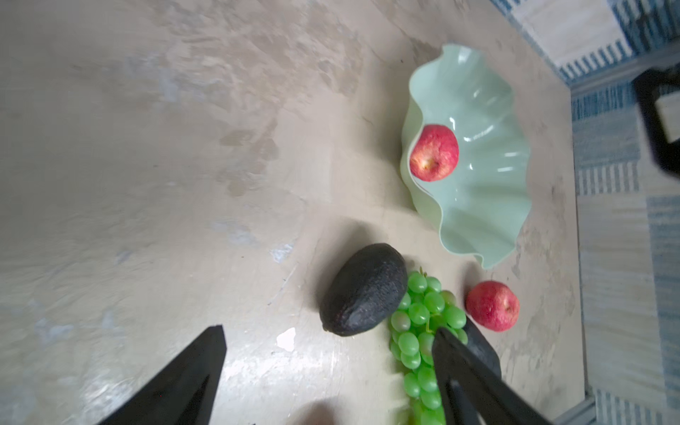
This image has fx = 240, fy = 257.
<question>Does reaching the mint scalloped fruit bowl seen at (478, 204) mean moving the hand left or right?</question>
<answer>right</answer>
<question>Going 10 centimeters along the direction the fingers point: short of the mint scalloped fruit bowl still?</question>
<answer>yes</answer>
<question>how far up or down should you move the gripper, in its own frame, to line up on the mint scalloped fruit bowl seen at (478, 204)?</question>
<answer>5.2 centimeters down</answer>
